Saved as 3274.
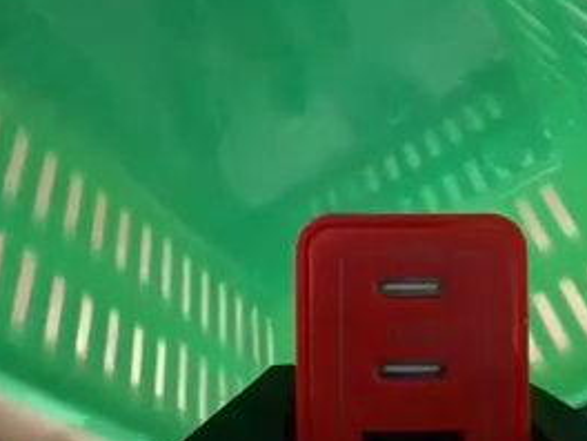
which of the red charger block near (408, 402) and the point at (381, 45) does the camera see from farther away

point at (381, 45)

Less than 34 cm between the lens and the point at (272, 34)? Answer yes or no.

yes

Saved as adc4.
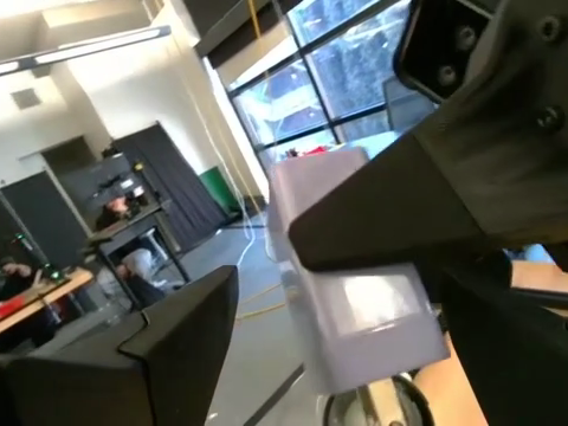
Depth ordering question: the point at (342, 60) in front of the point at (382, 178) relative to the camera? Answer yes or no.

no

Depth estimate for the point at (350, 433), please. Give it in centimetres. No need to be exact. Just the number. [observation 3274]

8

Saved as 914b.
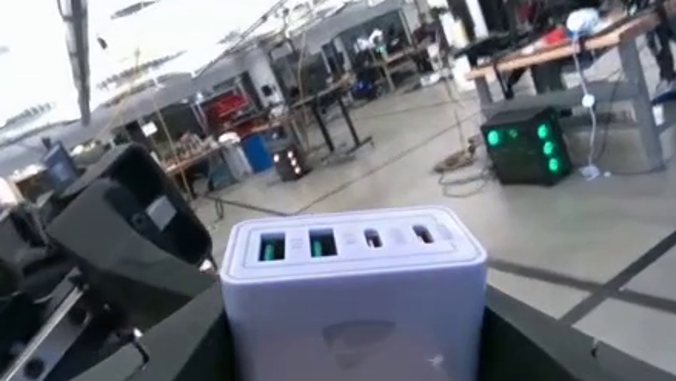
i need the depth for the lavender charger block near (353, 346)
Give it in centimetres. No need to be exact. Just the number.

9

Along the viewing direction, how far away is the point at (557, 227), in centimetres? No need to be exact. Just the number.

284

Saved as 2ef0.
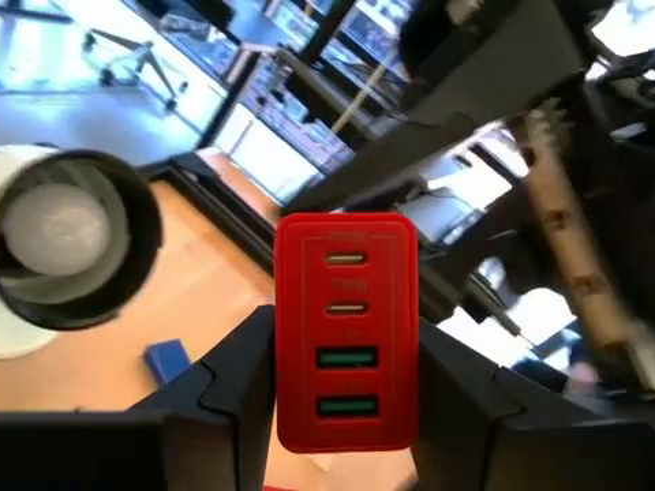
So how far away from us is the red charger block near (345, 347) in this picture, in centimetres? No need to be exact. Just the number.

8

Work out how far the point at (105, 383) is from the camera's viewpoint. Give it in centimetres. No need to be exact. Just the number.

35

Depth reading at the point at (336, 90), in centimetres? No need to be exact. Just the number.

100

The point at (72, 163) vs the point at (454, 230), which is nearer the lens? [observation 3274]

point at (454, 230)

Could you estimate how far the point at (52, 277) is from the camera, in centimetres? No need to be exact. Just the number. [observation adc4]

295

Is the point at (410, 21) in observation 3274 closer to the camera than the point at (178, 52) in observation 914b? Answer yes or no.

yes

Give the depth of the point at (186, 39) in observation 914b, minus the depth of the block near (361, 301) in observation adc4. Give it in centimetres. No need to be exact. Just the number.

530

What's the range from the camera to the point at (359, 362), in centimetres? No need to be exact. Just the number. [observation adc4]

9

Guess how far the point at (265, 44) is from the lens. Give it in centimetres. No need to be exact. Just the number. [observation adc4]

477

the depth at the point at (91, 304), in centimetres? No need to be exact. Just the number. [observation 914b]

16

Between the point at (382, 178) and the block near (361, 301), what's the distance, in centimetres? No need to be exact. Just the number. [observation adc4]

3

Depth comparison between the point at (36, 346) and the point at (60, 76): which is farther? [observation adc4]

point at (60, 76)

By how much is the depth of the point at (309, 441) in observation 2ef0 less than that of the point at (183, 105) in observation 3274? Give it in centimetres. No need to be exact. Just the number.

7

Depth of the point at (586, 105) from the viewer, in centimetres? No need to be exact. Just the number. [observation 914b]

316

